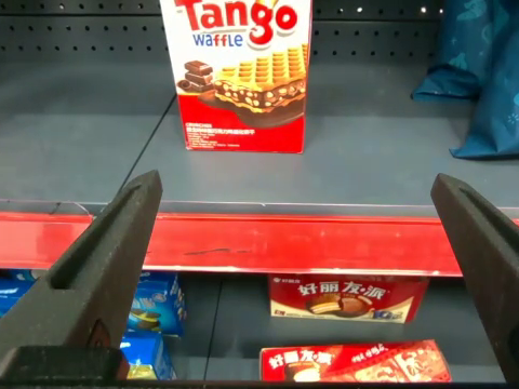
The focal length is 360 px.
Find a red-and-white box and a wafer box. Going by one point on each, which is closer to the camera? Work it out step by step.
Red-and-white box: at (238, 39), depth ≈ 23.0 cm
Wafer box: at (317, 296), depth ≈ 59.7 cm
Compare the depths: 23.0 < 59.7
Closer: red-and-white box
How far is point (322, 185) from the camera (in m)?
0.258
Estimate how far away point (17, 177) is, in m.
0.263
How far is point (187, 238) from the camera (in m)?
0.240
